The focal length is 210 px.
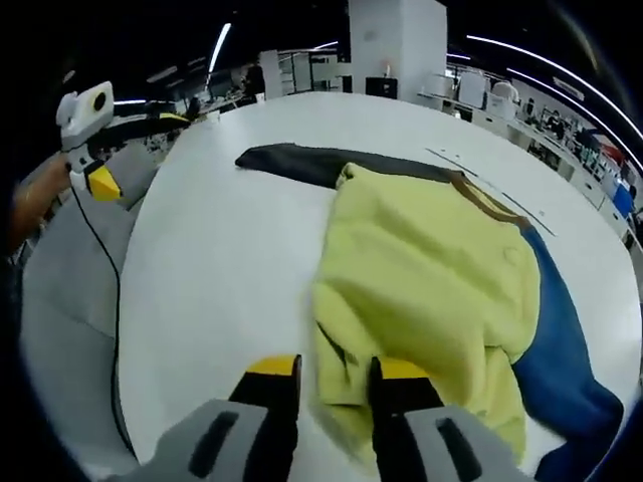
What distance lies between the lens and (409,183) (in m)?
0.253

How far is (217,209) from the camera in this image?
0.248 meters

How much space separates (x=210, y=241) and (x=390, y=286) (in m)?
0.192

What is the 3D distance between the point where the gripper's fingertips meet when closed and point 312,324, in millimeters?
30

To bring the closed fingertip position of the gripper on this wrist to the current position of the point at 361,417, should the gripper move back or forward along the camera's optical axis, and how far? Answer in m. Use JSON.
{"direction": "back", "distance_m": 0.034}

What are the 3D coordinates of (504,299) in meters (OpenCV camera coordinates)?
(0.136, 0.034, 0.125)

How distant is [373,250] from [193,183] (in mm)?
362

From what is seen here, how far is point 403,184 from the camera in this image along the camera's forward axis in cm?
25.0

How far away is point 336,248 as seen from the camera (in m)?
0.171

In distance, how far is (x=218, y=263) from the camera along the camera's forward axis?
18.5 centimetres

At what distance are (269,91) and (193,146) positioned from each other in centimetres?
555.0

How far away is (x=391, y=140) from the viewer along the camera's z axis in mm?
390

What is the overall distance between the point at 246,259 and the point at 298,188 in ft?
0.413

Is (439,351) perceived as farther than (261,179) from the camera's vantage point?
No

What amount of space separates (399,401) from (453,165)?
387 millimetres

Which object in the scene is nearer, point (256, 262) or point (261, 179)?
point (256, 262)

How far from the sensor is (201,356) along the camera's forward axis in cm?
12.4

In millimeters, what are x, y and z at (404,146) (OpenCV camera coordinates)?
(144, -224, 367)

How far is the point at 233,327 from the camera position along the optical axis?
142mm

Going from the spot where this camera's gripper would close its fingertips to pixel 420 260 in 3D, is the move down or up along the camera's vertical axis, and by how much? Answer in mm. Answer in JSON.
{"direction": "up", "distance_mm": 53}

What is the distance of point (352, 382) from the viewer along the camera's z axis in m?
0.097

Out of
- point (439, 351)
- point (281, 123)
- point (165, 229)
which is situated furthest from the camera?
point (281, 123)

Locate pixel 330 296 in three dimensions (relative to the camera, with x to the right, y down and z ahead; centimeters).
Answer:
(-0.2, 2.5, 13.1)

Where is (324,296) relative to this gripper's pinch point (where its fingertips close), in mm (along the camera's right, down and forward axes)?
(-17, -31, 3)

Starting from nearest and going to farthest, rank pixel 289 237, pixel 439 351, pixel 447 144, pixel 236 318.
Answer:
pixel 439 351 < pixel 236 318 < pixel 289 237 < pixel 447 144

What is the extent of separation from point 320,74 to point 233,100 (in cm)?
256.9

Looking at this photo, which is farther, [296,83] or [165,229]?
[296,83]
